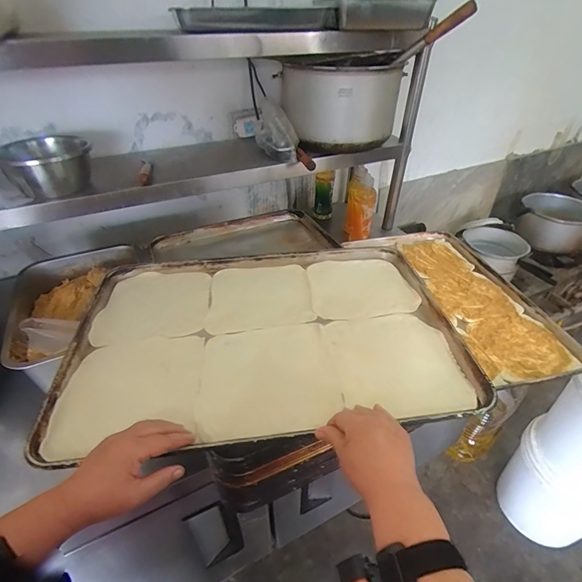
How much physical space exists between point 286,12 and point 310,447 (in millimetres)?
1010

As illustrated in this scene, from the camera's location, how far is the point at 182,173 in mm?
926

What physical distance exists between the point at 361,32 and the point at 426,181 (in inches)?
35.90

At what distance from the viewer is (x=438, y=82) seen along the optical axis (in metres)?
1.37

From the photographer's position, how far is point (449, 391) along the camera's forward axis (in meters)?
0.50

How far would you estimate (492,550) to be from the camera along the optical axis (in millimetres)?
1197

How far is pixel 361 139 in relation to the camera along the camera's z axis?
0.98m

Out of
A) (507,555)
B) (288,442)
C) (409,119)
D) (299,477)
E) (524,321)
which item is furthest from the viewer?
(507,555)

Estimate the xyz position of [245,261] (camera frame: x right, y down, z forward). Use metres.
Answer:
(-0.094, -0.061, 0.742)

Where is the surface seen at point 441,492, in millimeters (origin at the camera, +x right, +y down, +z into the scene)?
(572, 764, 1355)

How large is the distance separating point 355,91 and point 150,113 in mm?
576

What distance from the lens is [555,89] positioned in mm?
1740

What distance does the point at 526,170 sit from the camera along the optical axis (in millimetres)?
1960

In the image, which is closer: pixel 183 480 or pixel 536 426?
pixel 183 480

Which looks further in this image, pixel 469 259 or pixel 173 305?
pixel 469 259

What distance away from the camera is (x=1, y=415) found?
69.2cm

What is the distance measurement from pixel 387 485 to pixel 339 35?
940 millimetres

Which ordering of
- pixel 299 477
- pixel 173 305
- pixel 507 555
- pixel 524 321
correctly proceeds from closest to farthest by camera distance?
pixel 299 477 → pixel 173 305 → pixel 524 321 → pixel 507 555

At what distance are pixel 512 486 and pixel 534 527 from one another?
0.13 meters

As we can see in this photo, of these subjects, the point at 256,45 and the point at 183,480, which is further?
the point at 256,45

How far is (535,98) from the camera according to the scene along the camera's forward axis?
5.596 ft

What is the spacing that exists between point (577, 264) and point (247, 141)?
69.79 inches

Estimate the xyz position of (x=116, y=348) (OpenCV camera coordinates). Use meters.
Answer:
(-0.279, 0.092, 0.570)
